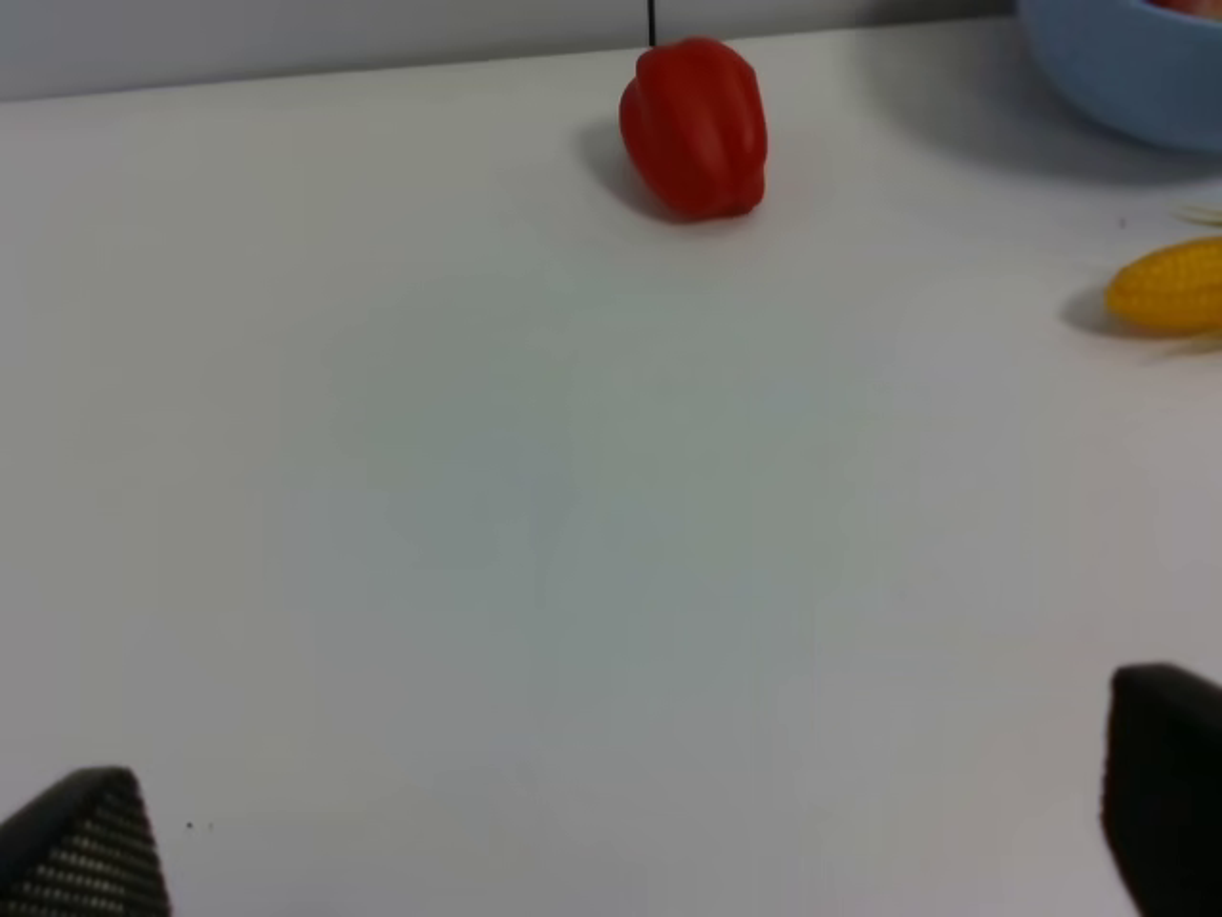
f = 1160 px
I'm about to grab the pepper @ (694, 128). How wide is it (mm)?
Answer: 67 mm or so.
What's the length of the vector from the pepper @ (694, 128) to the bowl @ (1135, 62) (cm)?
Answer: ~19.0 cm
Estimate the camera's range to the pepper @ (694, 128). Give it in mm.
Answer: Somewhere near 532 mm.
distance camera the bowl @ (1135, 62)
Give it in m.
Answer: It's about 0.503 m away.
